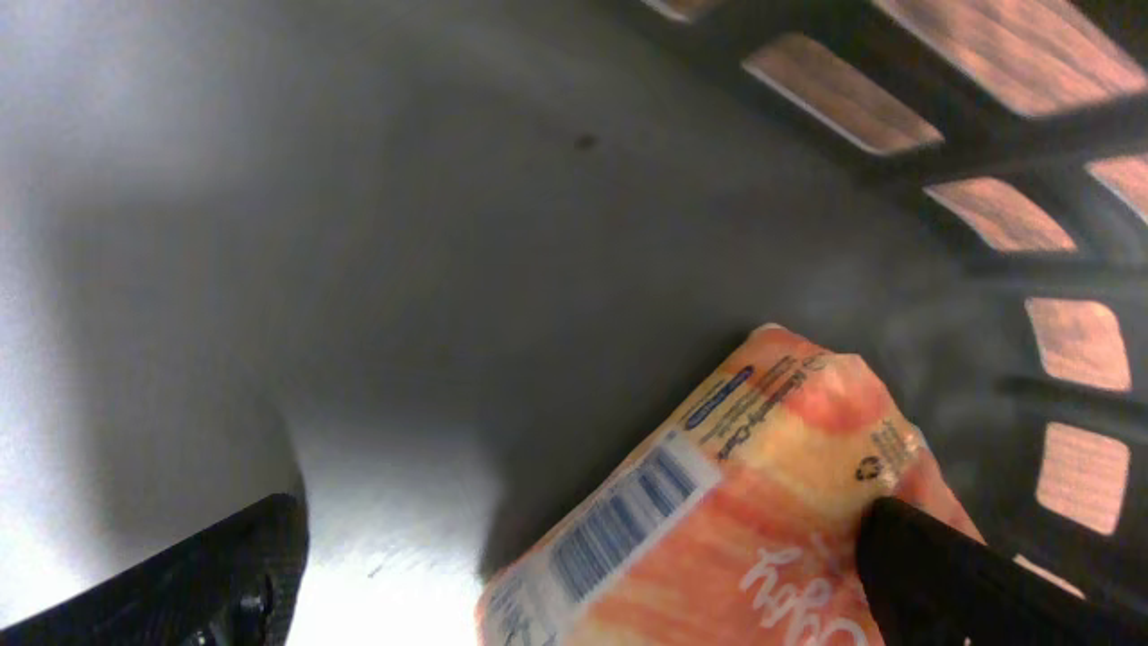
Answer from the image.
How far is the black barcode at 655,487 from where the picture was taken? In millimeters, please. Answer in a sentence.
The depth of the black barcode at 655,487 is 92 mm.
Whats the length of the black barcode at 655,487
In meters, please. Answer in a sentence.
The estimate for the length of the black barcode at 655,487 is 0.026 m.
